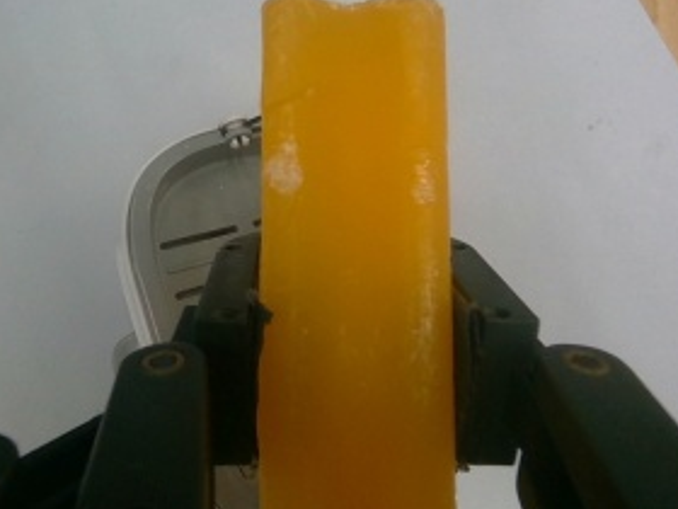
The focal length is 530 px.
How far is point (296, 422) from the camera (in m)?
0.081
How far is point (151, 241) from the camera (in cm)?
15.4
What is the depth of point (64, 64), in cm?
22.0
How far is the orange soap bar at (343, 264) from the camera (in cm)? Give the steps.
True size ≈ 2.9 cm
Opposite edges: (262, 264), (449, 264)
Size in the image = 449 - 262 = 187 px
Distance = focal length × true size / size in the image = 530 × 2.9 / 187 = 8.2 cm
